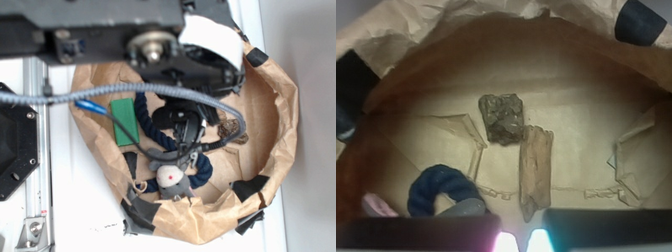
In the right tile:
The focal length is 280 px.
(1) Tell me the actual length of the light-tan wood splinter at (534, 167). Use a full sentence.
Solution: The estimated length of the light-tan wood splinter at (534, 167) is 6.4 cm.
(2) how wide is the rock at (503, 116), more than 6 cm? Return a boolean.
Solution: false
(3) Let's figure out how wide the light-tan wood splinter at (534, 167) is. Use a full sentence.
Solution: A grasp on the light-tan wood splinter at (534, 167) requires a jaw opening of about 2.3 cm.
